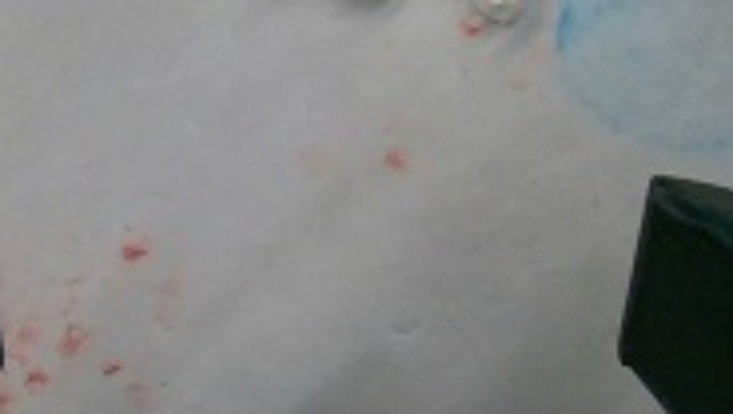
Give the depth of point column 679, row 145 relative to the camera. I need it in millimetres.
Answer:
around 135 millimetres
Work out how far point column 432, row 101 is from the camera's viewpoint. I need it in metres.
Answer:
around 0.15 metres
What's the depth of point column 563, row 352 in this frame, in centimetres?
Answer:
around 12 centimetres
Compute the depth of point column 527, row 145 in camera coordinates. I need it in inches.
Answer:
around 6 inches
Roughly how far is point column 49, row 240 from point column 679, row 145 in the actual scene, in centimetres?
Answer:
around 10 centimetres
